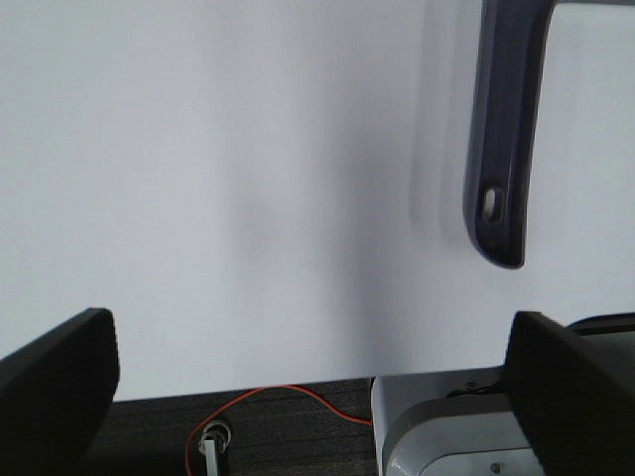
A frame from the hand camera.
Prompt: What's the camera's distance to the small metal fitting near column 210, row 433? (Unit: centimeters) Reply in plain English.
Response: 105.7 cm.

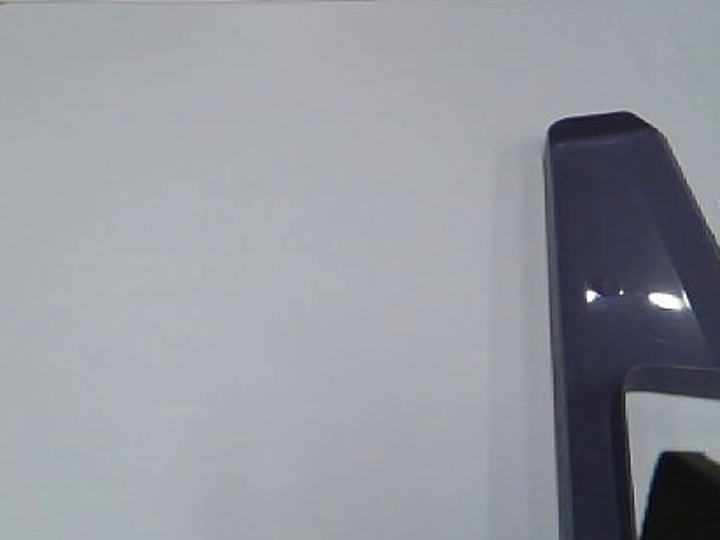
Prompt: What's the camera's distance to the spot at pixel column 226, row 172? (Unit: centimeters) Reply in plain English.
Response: 54.6 cm.

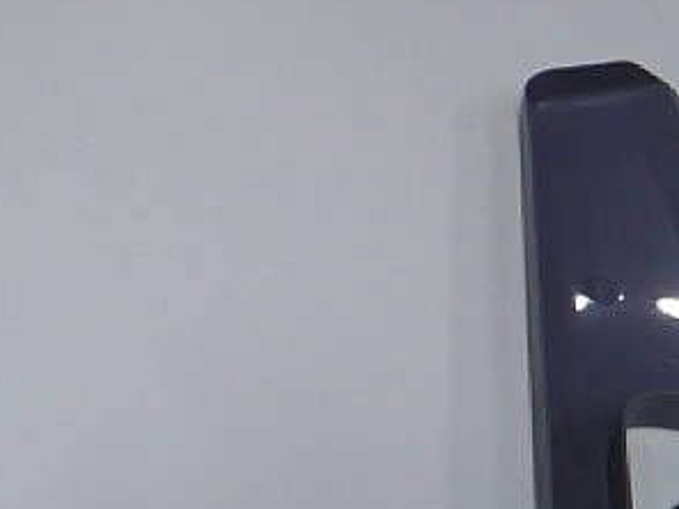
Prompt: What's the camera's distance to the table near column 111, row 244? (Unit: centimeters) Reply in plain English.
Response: 49.5 cm.

